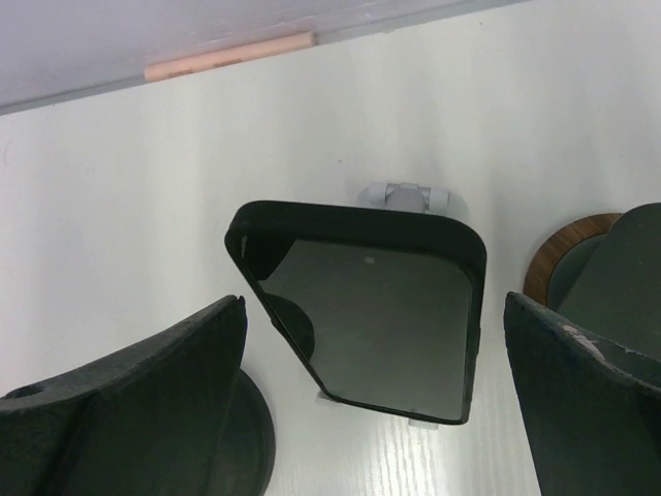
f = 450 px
**Question:** Guess how far the wooden-based stand located at [554, 253] is from the lens. Answer in cm. Tell me briefly.
**Answer:** About 22.8 cm.

**Question:** Estimate how far from the lens the small pale phone stand located at [403, 195] is. Answer in cm. Tell me briefly.
**Answer:** Roughly 23.2 cm from the viewpoint.

**Question:** What distance separates pixel [588, 376] from the camera in cm? Tell me briefly.
**Answer:** Approximately 8.5 cm.

**Question:** From the camera, how far is pixel [115, 150] in cm? Tell me briefly.
**Answer:** Roughly 33.5 cm from the viewpoint.

**Question:** Tell me if pixel [462, 80] is beyond 20 cm from the camera. Write 1 for yes and 0 for no.
**Answer:** 1

**Question:** Which lies at the greater depth: pixel [114, 472] or pixel [256, 23]? Tell me briefly.
**Answer:** My answer is pixel [256, 23].

**Question:** Estimate how far from the lens pixel [145, 191] is. Answer in cm. Tell me briefly.
**Answer:** 32.3 cm, roughly.

**Question:** How far away does pixel [73, 445] sit from the point where this was shot in cm? Tell me briefly.
**Answer:** The camera is 6.9 cm from pixel [73, 445].

